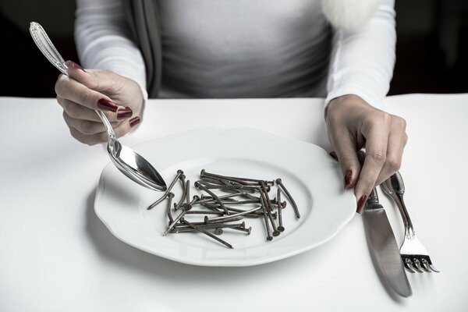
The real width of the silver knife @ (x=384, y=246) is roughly 26 mm.
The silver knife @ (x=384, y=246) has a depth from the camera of 793 mm.
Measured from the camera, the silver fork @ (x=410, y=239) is 800 mm away.
